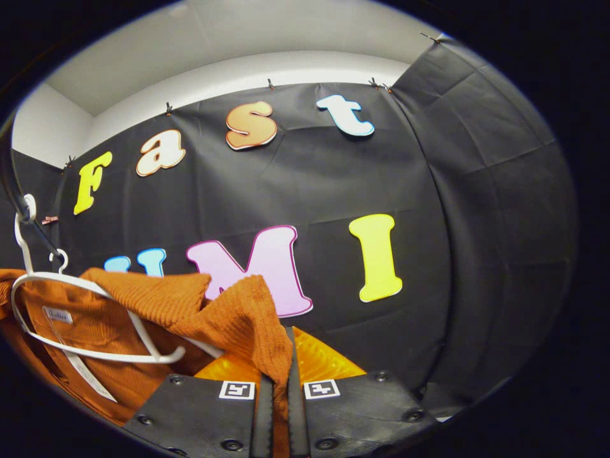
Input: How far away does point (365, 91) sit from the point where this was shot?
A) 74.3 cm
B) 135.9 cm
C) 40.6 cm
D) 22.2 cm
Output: A
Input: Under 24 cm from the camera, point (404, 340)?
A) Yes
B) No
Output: B
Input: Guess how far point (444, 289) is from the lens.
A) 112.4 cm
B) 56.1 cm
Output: B
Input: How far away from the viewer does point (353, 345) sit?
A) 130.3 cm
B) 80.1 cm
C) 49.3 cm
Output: C
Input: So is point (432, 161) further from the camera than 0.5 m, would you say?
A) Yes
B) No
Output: A
